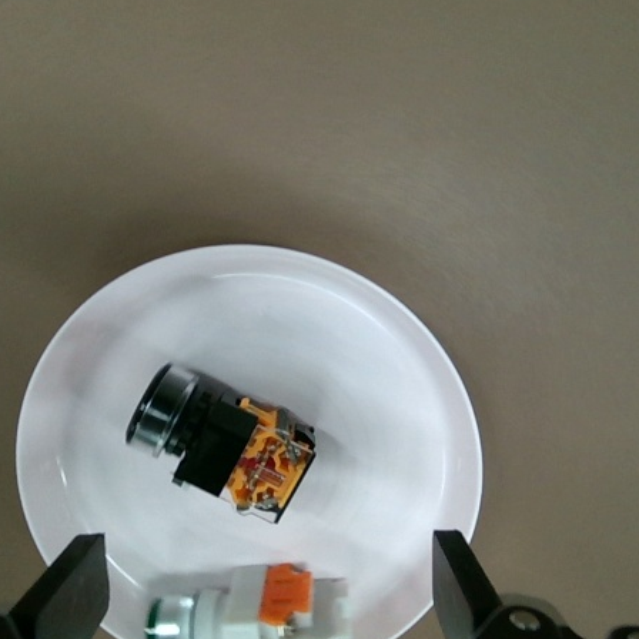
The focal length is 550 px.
- Estimate how far the plate at 417,382 sits to the left or right of the gripper tips. (in cm) Round it.
- For the plate at 417,382: 6 centimeters to the right.
- After going 5 centimeters forward, am I still short of the switch at 224,448?
- no
- Is the gripper's aim off the switch at 224,448 by no more than 1 centimeter?
- no
- What is the vertical displacement of the plate at 417,382 from the gripper axis in the gripper frame? (in cm) Round it.
- Nudge it 4 centimeters up.
